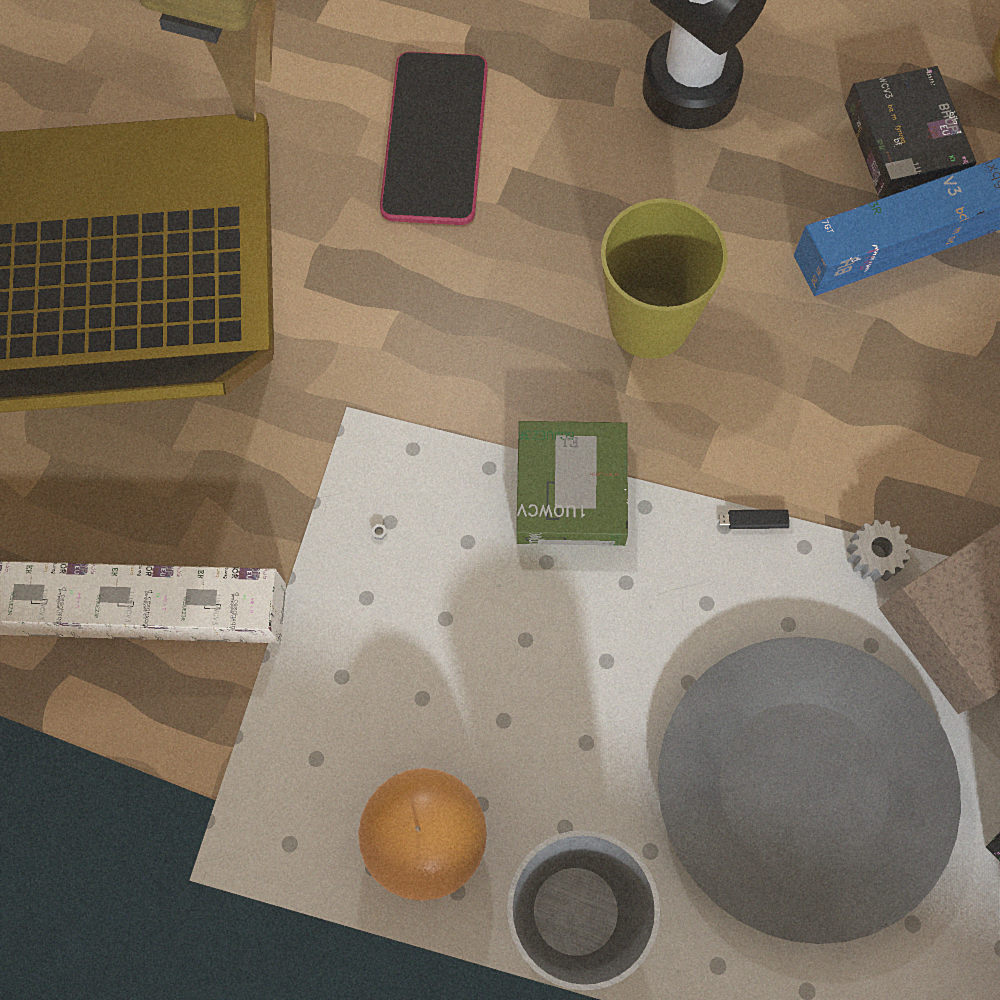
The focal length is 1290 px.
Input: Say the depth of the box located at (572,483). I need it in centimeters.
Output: Approximately 88.1 centimeters.
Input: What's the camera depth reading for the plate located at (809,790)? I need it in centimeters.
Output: The plate located at (809,790) sits about 83.7 centimeters away.
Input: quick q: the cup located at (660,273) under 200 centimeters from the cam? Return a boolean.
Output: True
